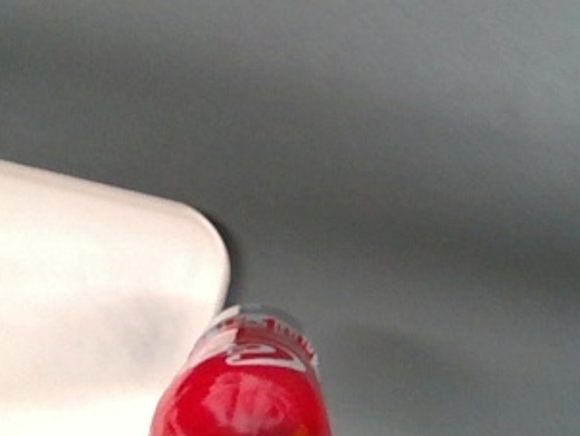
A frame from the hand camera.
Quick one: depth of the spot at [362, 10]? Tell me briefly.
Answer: Its depth is about 0.422 m.
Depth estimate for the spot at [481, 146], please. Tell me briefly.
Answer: The camera is 0.425 m from the spot at [481, 146].
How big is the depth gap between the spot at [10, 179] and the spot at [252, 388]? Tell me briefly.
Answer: Depth difference is 0.226 m.
